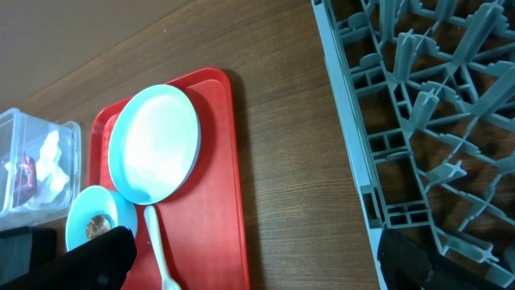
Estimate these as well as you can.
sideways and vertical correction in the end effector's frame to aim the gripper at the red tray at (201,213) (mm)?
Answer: 74 millimeters to the left / 161 millimeters down
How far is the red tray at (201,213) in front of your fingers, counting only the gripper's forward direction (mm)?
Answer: 212 millimeters
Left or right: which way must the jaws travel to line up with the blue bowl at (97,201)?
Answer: left
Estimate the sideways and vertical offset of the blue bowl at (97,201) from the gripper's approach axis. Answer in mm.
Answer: 255 millimeters to the left / 186 millimeters down
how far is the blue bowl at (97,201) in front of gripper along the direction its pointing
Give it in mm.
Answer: 267 millimeters
